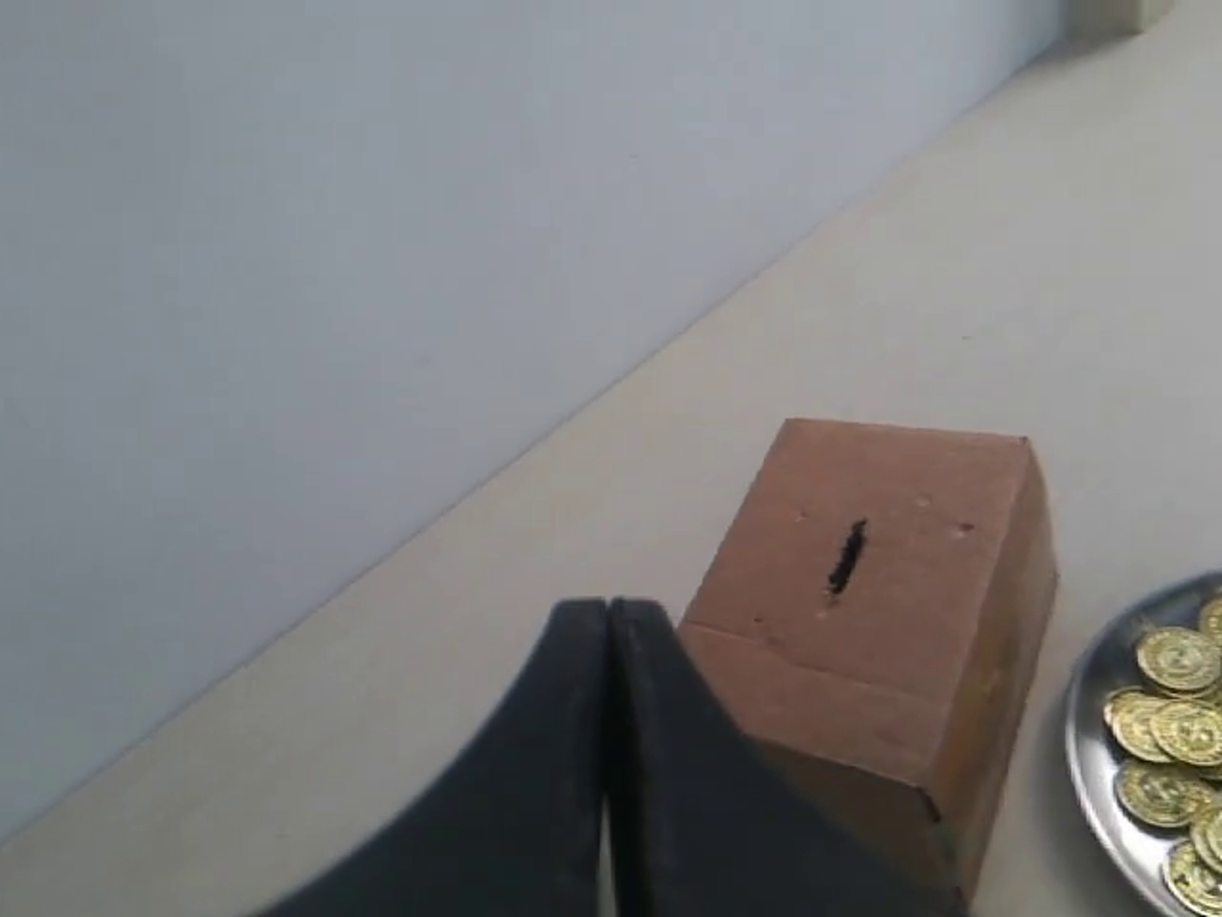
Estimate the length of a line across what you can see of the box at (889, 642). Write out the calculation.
Actual span ~ 17.2 cm
Endpoints: (698, 589), (1031, 681)
Span in the image = sqrt((1031 - 698)**2 + (681 - 589)**2) = 345 px
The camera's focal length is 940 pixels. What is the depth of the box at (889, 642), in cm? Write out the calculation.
Depth = focal length * actual span / span in the image = 940 * 17.2 / 345 = 46.9 cm
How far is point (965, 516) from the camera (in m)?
0.446
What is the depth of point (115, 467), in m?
0.635
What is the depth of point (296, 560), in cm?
74.1
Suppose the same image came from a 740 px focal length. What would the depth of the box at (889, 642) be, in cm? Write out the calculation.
Depth = focal length * actual span / span in the image = 740 * 17.2 / 345 = 36.9 cm
